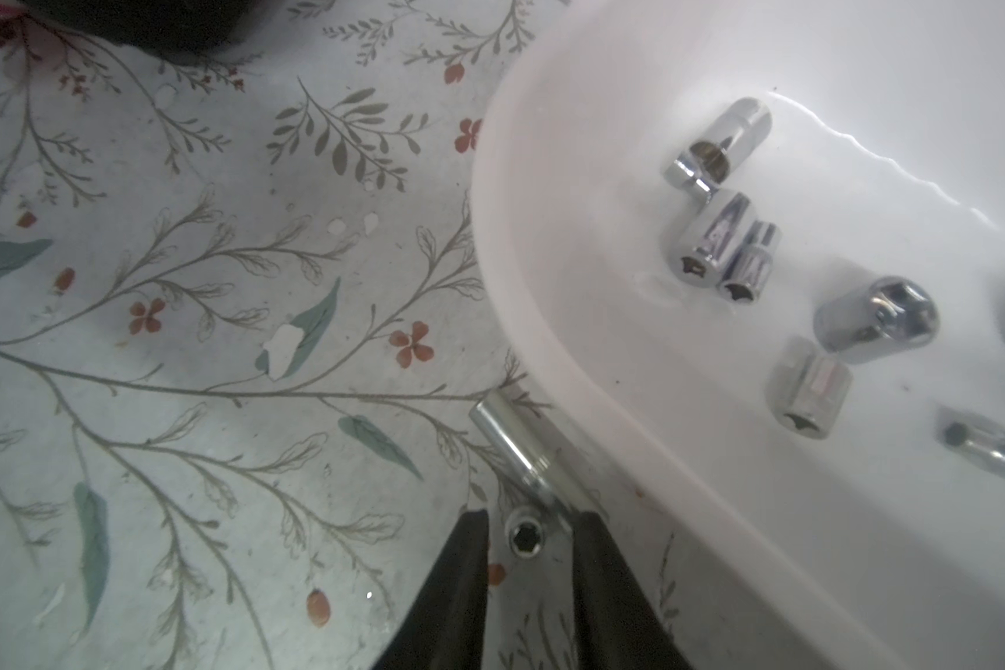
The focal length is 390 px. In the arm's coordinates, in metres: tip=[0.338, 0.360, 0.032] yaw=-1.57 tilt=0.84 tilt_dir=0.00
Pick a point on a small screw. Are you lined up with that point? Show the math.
Small screw: at (526, 539)
Where the gripper would land if lowered vertically: (529, 528)
Gap right in the picture ≈ -0.001 m
Gap up in the picture ≈ -0.003 m
Picture right, in the arm's axes = (cos(yaw), sin(yaw)) = (cos(-1.57), sin(-1.57)) = (0.001, -1.000)
Picture up, in the arm's axes = (-sin(yaw), cos(yaw)) = (1.000, 0.001)
Move = gap right × picture right + gap up × picture up = -0.001 × (0.001, -1.000) + (-0.003) × (1.000, 0.001) = (-0.003, 0.001) m
New position = tip + move = (0.338, 0.360) + (-0.003, 0.001) = (0.335, 0.361) m
Length of the move = √((-0.003)² + 0.001²) = 0.003 m
Lined up (within 0.02 m)? 0.003 < 0.02, so yes
